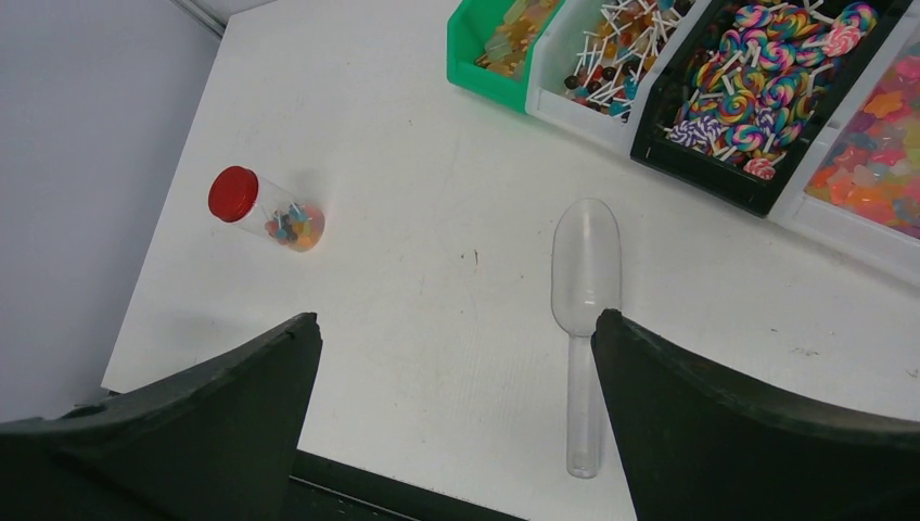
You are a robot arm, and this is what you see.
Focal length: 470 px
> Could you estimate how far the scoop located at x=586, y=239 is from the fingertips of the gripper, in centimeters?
29.2 cm.
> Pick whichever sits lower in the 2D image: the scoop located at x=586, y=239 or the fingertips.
The fingertips.
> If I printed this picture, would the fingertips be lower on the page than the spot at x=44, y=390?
No.
